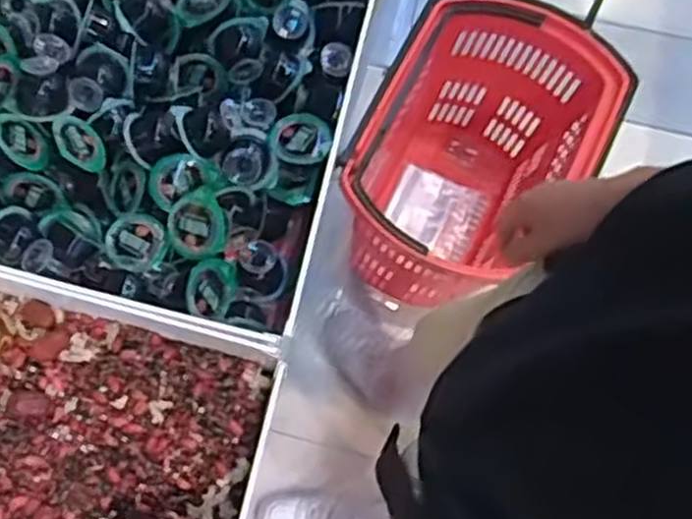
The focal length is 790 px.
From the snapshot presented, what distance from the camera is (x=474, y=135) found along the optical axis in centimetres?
164.6

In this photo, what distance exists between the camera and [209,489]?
0.636 meters

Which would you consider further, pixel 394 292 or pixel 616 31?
pixel 616 31

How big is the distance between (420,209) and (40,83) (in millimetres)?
1001

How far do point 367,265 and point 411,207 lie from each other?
201mm

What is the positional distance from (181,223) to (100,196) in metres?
0.091

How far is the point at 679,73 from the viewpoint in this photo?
71.66 inches

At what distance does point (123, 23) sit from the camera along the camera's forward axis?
2.298ft

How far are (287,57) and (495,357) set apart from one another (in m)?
0.412

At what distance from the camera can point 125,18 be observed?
2.303ft

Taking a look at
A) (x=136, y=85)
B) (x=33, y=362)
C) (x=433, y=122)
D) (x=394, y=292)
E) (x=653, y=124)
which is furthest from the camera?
(x=653, y=124)

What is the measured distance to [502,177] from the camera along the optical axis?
1.644 meters

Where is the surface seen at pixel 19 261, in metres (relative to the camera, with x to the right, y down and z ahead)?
(-0.273, 0.002, 0.623)

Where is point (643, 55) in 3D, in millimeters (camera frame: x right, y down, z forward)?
(603, -428, 1819)

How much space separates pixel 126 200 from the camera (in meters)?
0.702

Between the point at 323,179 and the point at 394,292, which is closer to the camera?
the point at 323,179

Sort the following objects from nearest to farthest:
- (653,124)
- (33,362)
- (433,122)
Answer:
(33,362) < (433,122) < (653,124)

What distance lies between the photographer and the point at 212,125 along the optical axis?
0.694 meters

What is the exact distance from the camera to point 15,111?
66.1cm

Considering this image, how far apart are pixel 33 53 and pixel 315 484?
95.6 cm

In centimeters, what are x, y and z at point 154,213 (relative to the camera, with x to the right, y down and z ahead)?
(-17.7, -4.2, 70.9)

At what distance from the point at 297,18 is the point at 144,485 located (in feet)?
1.483
